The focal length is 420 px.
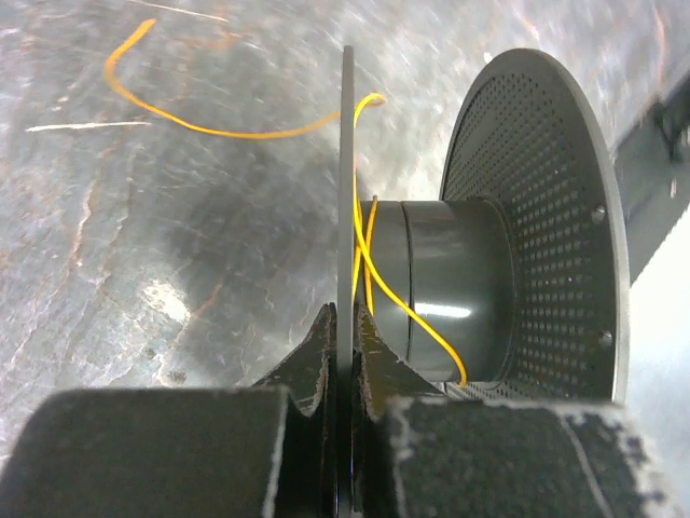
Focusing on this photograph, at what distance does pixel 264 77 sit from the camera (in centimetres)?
30.1

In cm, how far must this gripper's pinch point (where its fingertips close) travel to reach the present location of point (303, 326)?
18.0

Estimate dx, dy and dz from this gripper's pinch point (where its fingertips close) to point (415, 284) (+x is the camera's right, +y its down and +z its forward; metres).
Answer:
(0.029, -0.009, 0.027)

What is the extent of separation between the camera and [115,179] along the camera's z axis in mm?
276

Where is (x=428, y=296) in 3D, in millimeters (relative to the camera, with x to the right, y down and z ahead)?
(32, 15, 177)

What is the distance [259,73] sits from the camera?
300 millimetres

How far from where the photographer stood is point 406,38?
1.092ft

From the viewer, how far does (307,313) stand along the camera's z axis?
1.062 ft

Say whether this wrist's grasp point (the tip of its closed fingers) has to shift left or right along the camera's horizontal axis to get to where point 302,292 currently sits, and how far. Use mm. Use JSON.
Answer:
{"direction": "left", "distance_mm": 35}

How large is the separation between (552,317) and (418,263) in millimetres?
55

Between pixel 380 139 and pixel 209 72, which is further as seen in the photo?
pixel 380 139

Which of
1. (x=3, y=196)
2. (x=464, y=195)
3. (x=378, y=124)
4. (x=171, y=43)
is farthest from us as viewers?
(x=378, y=124)

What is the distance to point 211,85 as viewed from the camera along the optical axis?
0.290m

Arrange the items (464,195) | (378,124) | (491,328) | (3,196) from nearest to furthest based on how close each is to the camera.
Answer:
(491,328), (464,195), (3,196), (378,124)

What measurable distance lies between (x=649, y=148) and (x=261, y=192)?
387mm

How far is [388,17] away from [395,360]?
0.315m

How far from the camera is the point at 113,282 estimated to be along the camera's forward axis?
0.280 meters

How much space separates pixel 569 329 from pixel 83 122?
11.71 inches

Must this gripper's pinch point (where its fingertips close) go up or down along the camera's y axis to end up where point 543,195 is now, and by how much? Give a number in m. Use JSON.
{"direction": "up", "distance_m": 0.043}

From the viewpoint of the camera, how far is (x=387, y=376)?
0.277ft

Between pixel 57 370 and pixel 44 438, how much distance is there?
301mm

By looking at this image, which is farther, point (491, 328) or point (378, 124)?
point (378, 124)

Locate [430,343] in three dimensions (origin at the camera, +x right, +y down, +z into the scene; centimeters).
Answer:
(3.4, 3.6, 18.0)

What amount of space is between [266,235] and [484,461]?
0.290m

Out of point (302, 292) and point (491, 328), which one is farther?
point (302, 292)

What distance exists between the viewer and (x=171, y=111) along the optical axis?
0.284 metres

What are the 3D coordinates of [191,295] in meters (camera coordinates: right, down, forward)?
(-0.113, 0.025, 0.296)
